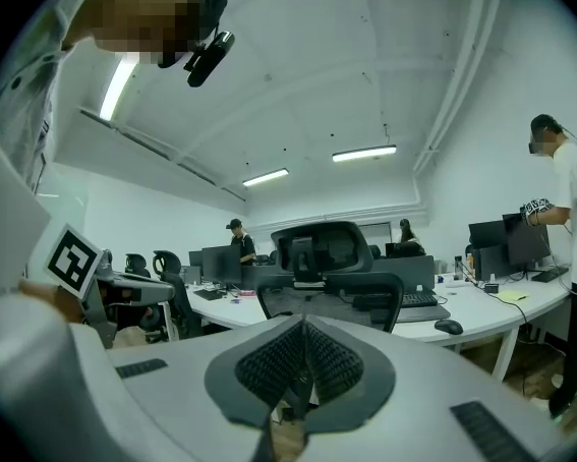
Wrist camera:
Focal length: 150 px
The range from the camera to the chair near (304, 258) is 0.4m.
The point at (351, 290) lies at roughly 0.4m from the camera.
The point at (380, 130) lies at roughly 2.5m from the camera.
